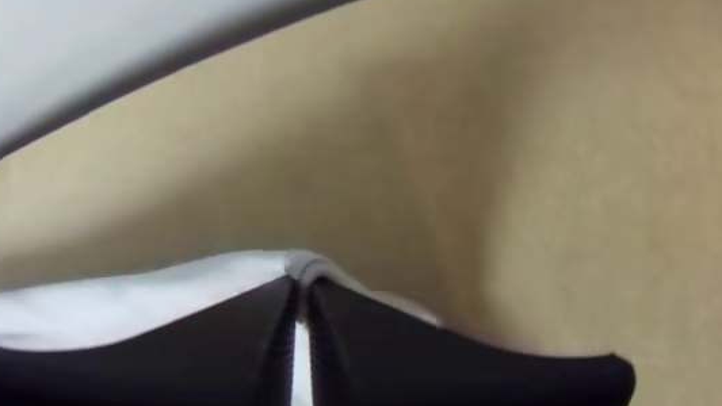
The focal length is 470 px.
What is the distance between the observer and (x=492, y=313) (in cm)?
18.0

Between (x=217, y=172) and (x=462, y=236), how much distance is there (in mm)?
119

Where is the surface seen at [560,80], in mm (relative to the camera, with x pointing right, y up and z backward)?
(85, 49, -179)

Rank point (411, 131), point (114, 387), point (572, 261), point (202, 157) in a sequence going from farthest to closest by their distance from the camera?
1. point (202, 157)
2. point (411, 131)
3. point (572, 261)
4. point (114, 387)

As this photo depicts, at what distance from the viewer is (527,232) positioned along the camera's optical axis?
179 mm

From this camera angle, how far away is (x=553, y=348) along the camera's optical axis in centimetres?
17.2

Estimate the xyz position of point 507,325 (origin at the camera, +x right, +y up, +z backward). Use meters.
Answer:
(0.060, -0.050, -0.178)

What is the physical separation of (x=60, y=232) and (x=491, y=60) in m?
0.263

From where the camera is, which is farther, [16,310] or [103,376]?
[16,310]

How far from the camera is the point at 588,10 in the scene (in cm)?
17.6

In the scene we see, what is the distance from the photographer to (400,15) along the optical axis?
0.199 metres

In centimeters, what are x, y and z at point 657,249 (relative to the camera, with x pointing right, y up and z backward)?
(12.3, -2.1, -16.3)

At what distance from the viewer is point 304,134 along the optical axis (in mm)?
207

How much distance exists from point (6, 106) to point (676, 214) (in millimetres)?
395

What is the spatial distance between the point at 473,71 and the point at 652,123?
0.082 m

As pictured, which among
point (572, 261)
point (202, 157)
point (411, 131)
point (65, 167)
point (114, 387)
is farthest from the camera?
point (65, 167)

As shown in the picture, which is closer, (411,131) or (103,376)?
(103,376)

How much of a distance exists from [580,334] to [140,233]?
0.717 feet

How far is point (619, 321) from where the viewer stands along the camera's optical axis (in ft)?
0.542

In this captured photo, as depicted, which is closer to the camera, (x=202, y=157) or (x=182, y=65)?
(x=202, y=157)

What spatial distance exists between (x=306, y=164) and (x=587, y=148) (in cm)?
12.2

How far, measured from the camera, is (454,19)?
192 millimetres

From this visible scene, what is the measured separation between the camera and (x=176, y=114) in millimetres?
228
